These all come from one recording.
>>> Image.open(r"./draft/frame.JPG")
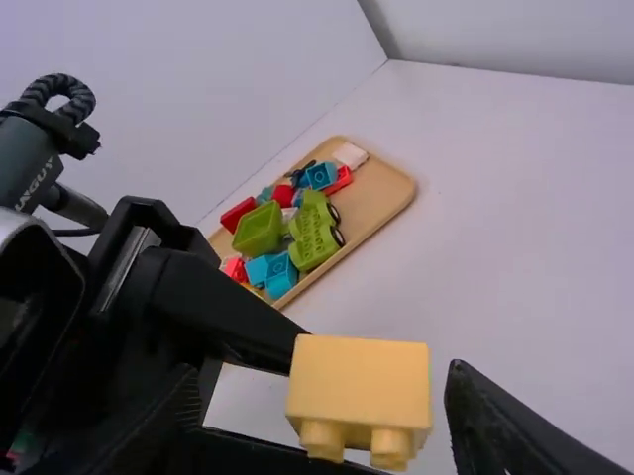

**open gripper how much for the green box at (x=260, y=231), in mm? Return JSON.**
{"answer_mm": 73}

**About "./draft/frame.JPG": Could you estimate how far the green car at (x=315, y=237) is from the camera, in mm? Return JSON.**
{"answer_mm": 449}

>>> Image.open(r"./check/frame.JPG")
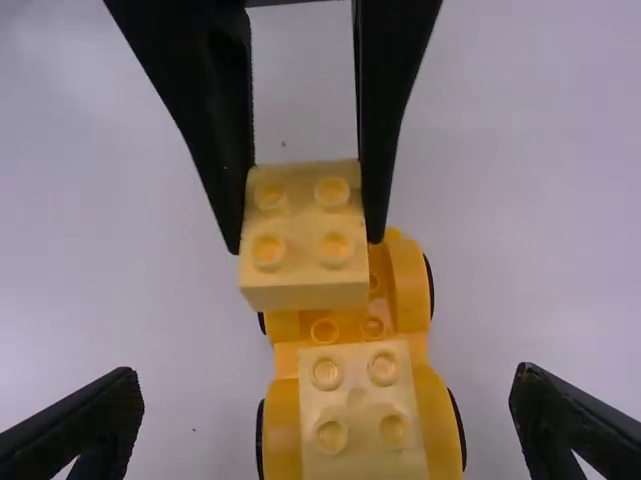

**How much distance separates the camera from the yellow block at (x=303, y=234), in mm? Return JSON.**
{"answer_mm": 100}

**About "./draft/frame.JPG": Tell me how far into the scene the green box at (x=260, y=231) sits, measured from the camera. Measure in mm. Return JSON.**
{"answer_mm": 499}

